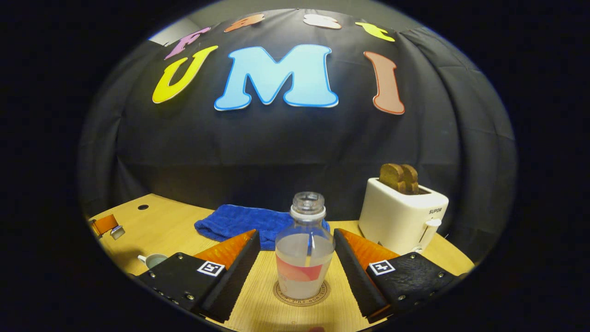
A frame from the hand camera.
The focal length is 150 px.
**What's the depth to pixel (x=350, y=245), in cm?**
10.9 cm

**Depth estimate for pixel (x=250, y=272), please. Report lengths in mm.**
193 mm

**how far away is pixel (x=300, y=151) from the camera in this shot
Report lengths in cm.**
37.9 cm

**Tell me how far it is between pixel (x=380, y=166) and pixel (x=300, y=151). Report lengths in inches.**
9.8 in

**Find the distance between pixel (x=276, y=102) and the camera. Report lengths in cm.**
35.0 cm

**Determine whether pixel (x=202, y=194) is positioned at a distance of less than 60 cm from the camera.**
yes

